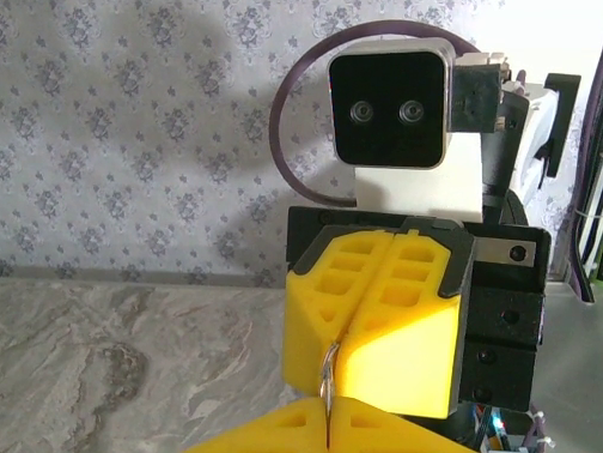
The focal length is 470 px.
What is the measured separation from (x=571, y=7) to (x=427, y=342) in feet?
2.081

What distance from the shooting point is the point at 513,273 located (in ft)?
0.551

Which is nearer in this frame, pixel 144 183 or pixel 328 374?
pixel 328 374

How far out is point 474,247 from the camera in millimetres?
148

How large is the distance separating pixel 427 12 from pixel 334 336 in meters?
0.593

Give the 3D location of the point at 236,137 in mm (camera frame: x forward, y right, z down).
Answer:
(696, -95, -129)

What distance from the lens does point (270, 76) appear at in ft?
2.145

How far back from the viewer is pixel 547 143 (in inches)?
18.38

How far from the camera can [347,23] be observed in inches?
24.25

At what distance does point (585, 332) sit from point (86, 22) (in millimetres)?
784

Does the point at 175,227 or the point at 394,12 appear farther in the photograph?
the point at 175,227

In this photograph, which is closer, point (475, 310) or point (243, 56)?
point (475, 310)

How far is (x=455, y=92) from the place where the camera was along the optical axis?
0.159 metres

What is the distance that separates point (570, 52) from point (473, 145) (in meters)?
0.550

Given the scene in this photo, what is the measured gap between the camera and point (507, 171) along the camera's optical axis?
241mm

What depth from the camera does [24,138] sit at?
2.394 ft

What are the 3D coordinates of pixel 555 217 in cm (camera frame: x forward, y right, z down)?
(69.0, 38.3, -1.4)

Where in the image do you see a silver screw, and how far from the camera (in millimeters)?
(517, 251), 169 millimeters
